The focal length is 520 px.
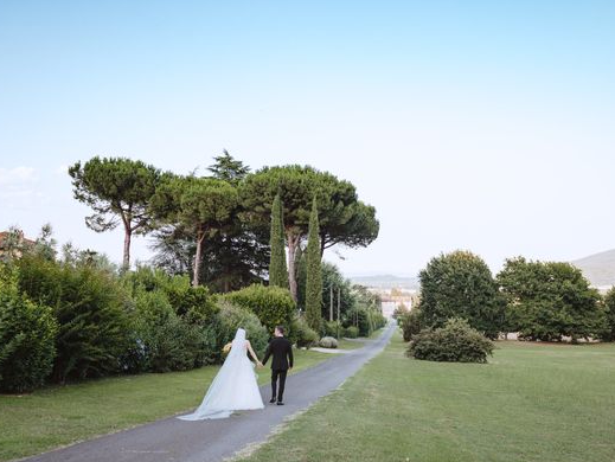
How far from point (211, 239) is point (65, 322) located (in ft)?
126

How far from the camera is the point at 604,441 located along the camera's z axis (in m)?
9.50

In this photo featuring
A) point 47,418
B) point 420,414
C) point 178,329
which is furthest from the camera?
point 178,329

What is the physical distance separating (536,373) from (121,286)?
17679 mm

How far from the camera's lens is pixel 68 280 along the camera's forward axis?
1466 centimetres

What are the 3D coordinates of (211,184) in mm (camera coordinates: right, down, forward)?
(-8961, -4362, 48786)

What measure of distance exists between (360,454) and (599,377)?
18.1 meters

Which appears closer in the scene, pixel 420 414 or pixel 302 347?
pixel 420 414

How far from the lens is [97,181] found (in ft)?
150

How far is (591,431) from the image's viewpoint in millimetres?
10341

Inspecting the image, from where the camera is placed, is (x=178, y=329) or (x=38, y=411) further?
(x=178, y=329)

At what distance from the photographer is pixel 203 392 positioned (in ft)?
48.2

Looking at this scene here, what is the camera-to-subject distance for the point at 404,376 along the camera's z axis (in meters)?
21.1

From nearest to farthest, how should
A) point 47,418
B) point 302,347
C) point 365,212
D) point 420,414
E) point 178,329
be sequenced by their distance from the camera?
point 47,418 → point 420,414 → point 178,329 → point 302,347 → point 365,212

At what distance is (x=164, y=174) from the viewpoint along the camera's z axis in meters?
49.1

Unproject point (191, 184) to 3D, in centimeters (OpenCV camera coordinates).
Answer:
(-1076, -433, 4841)

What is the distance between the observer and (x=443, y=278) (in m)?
54.9

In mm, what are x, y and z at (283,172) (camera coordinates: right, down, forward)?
(-2143, -5282, 47128)

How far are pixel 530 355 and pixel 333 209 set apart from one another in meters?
20.1

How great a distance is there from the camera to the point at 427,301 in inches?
2185

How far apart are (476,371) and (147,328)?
48.0ft

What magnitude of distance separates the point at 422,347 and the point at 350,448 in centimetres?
2491
